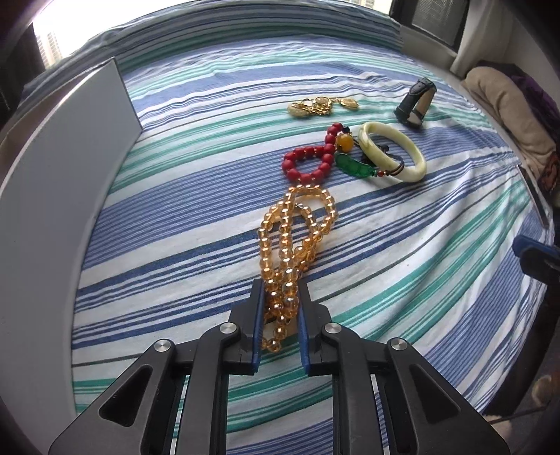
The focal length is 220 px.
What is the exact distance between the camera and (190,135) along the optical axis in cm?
18.5

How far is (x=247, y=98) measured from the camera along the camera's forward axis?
21.7 cm

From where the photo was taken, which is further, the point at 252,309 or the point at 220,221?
the point at 220,221

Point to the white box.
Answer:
(59,196)

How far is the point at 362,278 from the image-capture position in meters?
0.13

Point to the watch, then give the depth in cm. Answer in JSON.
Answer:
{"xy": [416, 102], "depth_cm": 18.3}

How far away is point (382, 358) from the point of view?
0.06 metres

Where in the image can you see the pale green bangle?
(393, 154)

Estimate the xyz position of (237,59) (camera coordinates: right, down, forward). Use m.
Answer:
(-0.069, -0.299, 0.282)

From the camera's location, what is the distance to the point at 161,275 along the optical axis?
12.6 centimetres

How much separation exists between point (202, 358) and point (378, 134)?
23.9 centimetres

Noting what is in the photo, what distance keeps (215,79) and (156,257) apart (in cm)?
26.2

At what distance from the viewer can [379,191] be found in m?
0.16

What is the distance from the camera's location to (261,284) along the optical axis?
114 millimetres

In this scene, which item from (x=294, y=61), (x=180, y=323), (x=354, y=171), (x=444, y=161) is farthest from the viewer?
(x=294, y=61)

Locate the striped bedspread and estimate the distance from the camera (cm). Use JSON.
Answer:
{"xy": [402, 252], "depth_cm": 14.1}

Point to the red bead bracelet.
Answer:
[309, 163]

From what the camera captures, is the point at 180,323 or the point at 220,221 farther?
the point at 220,221

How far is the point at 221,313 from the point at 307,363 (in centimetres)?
6.9

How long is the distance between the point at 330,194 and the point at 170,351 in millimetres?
143

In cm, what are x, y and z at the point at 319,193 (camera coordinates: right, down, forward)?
(3.1, -2.8, 15.6)

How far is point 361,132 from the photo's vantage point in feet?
0.56

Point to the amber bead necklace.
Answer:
[295,242]
